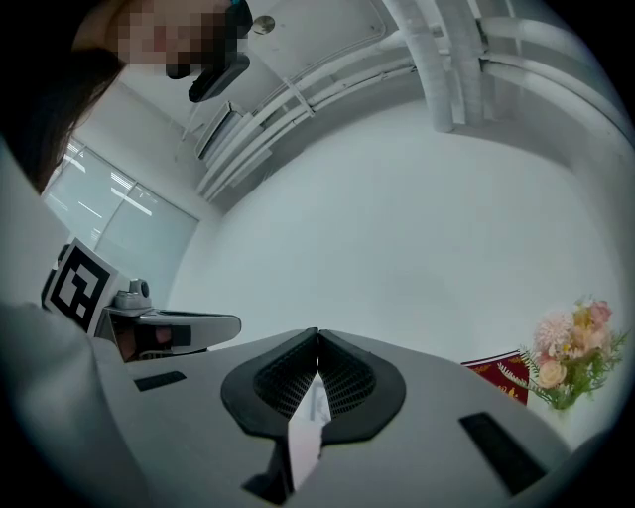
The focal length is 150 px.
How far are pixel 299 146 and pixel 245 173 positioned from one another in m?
0.735

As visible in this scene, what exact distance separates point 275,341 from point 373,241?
1.632ft

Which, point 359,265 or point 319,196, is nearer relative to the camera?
point 359,265

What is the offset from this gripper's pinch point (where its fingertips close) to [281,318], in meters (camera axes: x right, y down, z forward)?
(-0.154, 0.226, 0.501)

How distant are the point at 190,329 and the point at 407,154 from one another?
918 mm

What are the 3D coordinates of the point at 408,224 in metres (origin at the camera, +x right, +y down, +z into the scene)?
(0.307, -0.102, 0.464)

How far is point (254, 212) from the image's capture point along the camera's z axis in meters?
1.305

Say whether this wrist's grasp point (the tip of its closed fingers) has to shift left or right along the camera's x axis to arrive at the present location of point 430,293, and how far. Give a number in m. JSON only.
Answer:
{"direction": "right", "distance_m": 0.312}

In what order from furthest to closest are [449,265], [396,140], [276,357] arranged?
[396,140], [449,265], [276,357]

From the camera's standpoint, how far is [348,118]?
1.148 meters

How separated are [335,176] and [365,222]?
431mm

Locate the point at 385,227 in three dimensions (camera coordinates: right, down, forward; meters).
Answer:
(0.241, -0.097, 0.510)

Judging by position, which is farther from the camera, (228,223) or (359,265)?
(228,223)

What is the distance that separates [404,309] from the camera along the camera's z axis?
14.62 inches

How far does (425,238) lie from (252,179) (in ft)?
7.044

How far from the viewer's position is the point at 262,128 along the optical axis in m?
1.197

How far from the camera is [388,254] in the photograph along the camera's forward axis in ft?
1.527

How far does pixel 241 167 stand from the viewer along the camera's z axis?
1486 millimetres

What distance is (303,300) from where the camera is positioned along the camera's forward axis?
586mm

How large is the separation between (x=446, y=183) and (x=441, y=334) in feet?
1.703

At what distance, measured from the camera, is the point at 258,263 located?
89.0 cm

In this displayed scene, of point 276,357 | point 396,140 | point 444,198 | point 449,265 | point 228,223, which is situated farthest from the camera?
point 228,223

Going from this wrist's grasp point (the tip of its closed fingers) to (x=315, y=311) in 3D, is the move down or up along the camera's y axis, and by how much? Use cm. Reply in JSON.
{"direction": "down", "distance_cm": 15.6}

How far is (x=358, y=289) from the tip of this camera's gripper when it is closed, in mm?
400

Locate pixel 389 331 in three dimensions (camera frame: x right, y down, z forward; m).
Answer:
(0.197, 0.216, 0.368)

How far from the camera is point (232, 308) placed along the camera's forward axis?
866 millimetres
